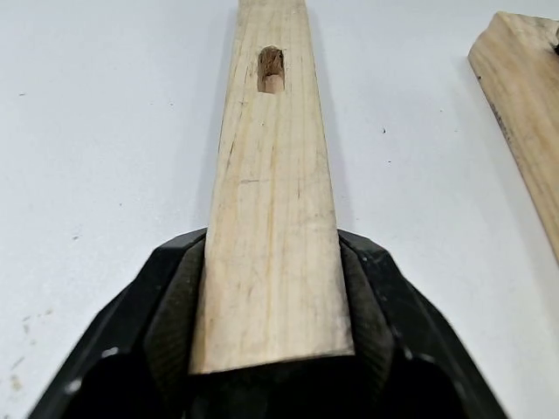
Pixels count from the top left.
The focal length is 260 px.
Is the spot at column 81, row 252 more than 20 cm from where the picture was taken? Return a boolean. false
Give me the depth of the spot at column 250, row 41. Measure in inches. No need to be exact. 5 in
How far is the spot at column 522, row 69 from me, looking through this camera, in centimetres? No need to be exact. 15 cm
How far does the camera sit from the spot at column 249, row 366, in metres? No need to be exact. 0.06 m
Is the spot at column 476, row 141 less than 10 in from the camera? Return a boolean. true
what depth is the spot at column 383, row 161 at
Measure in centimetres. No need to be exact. 13 cm
